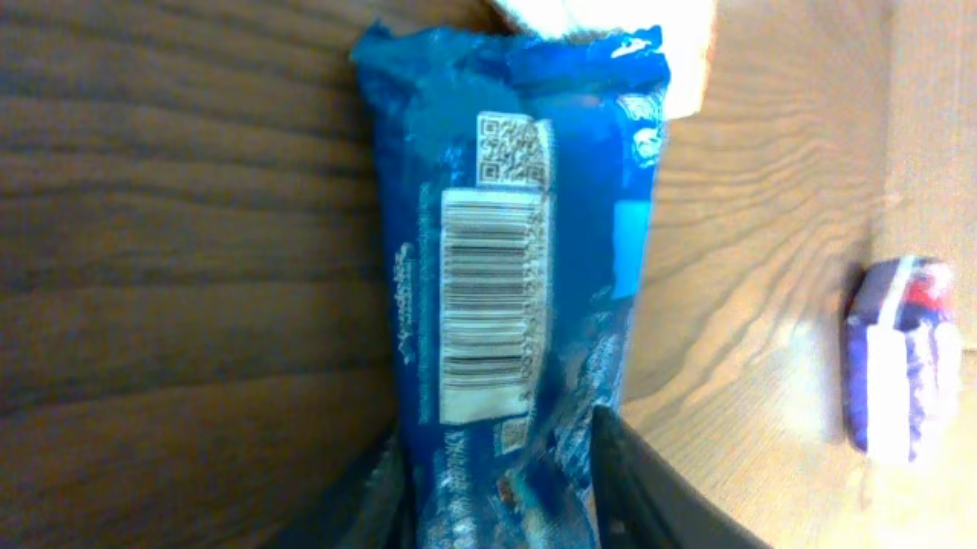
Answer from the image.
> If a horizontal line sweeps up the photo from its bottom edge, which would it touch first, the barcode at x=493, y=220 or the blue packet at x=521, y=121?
The barcode.
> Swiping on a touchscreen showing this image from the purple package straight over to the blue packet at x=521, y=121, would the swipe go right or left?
Left.
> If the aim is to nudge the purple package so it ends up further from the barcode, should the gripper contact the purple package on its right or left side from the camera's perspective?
Left.
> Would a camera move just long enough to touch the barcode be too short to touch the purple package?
Yes.
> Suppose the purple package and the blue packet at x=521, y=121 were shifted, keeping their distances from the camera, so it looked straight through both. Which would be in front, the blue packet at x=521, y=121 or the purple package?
The blue packet.
